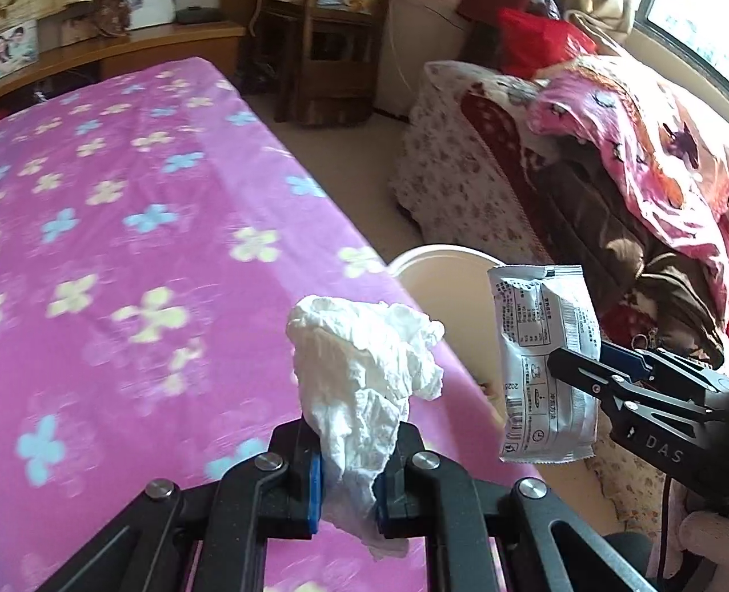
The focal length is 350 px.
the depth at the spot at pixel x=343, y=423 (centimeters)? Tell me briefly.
Approximately 8.2 cm.
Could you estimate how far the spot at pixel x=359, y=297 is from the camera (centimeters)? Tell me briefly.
Estimated at 25.0 cm.
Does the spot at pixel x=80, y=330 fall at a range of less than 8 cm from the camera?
no
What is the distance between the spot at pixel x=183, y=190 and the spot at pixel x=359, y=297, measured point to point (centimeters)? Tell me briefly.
~18.7 cm
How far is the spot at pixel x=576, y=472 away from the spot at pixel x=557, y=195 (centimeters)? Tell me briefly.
Roughly 65.9 cm in a straight line.
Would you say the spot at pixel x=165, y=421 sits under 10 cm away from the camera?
no
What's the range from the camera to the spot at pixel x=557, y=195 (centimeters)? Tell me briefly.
Roughly 54.7 cm.
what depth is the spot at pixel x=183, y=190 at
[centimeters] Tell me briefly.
It's roughly 27.5 cm from the lens.
